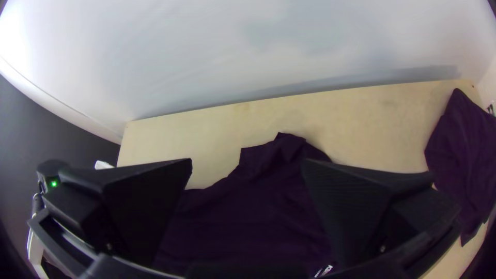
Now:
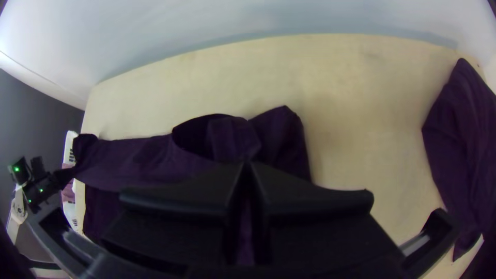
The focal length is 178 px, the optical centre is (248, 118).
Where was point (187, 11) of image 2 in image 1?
[240, 67]
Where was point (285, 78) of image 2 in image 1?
[327, 126]
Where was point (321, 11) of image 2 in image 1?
[348, 66]
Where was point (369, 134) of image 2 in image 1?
[386, 161]
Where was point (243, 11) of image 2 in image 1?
[288, 69]
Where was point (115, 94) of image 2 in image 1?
[161, 133]
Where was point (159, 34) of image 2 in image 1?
[210, 83]
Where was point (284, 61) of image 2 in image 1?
[325, 113]
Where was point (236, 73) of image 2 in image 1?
[289, 123]
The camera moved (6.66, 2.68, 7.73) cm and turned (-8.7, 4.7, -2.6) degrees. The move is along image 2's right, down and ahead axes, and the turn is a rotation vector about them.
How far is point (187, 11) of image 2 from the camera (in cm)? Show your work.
Match in image 1: (240, 67)
Lens distortion: too large to triangulate
Estimated depth ~ 25.2 cm
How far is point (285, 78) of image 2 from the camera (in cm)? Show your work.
Match in image 1: (327, 126)
Lens distortion: too large to triangulate
Estimated depth ~ 22.3 cm
